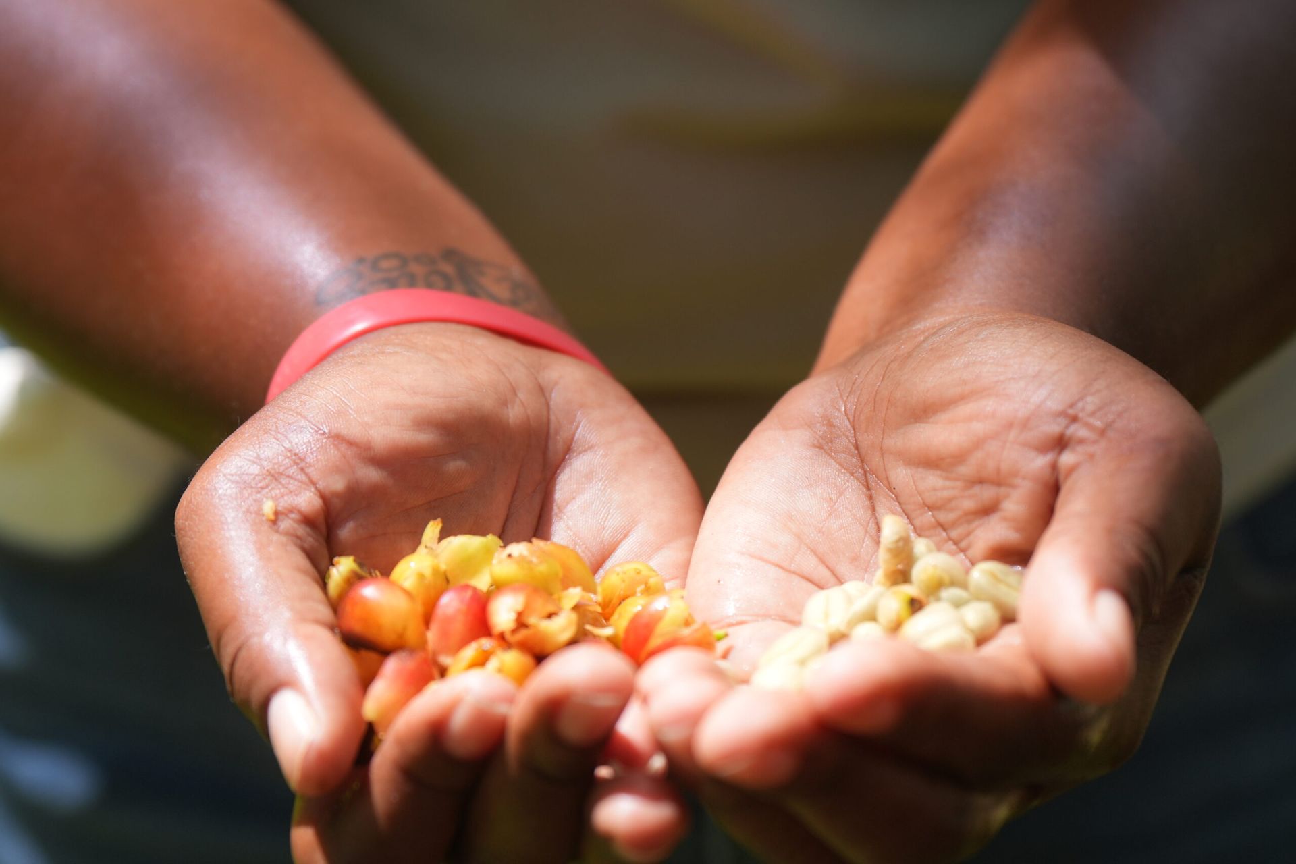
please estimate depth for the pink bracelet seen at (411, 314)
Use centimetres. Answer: It's about 34.9 cm away.
